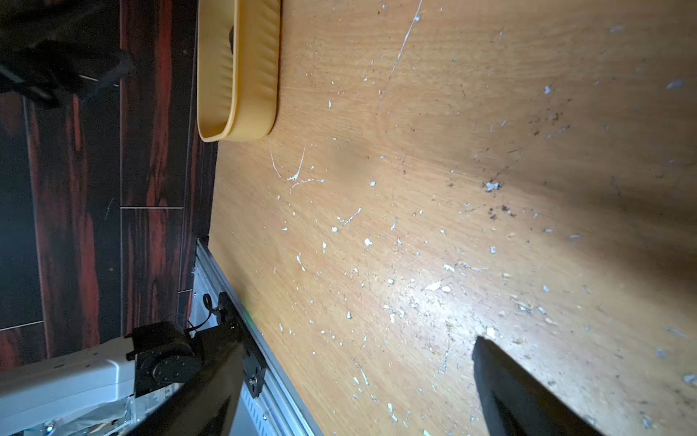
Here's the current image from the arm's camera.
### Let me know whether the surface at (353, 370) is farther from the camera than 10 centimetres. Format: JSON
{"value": true}

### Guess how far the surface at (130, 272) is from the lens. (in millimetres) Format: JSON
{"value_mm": 570}

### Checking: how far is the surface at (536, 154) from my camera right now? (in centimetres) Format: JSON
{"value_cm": 14.5}

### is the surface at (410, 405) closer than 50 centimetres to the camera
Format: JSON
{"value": true}

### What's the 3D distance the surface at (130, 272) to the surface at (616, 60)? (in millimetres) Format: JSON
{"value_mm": 817}

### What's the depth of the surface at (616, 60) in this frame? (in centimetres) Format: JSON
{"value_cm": 12.2}

